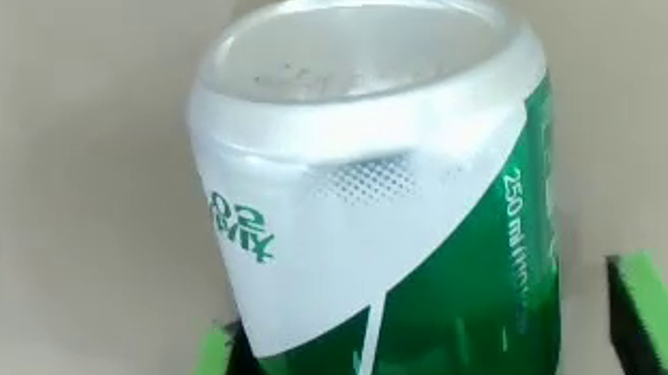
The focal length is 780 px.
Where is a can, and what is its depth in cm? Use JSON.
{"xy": [369, 123], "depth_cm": 8.8}
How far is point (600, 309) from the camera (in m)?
0.154
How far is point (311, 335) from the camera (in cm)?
10.1
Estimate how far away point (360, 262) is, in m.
0.094
